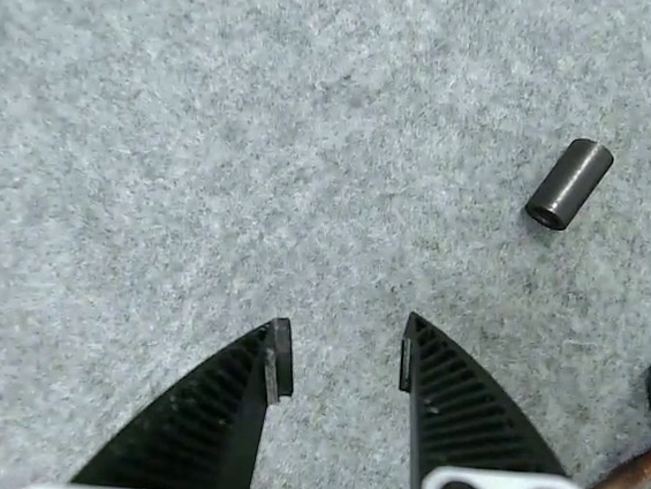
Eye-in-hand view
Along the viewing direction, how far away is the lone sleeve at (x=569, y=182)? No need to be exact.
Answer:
19 centimetres
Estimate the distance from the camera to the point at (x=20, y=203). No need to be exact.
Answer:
17 centimetres
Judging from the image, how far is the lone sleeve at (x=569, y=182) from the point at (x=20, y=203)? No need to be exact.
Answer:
19 centimetres
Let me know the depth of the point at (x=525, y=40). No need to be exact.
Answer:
20 centimetres
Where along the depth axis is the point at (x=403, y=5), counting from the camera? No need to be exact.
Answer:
19 centimetres
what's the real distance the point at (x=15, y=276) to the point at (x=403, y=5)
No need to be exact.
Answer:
16 centimetres
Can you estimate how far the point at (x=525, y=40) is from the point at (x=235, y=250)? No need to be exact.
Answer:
13 centimetres
